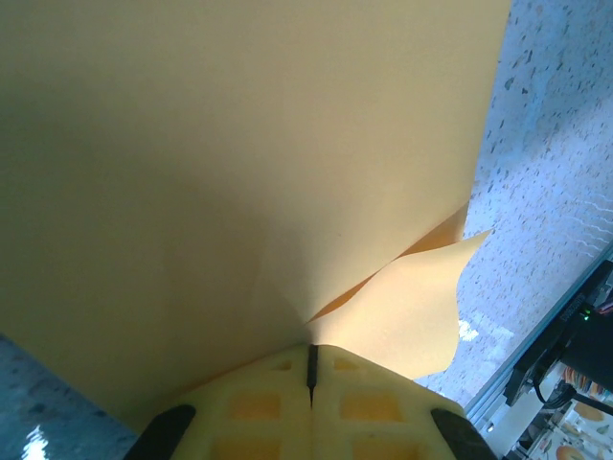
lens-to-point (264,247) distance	68 mm.
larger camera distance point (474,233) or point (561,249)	Point (561,249).
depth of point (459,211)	113 mm.
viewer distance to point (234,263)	65 mm.
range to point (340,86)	63 mm.
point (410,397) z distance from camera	65 mm.
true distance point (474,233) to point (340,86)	91 mm.
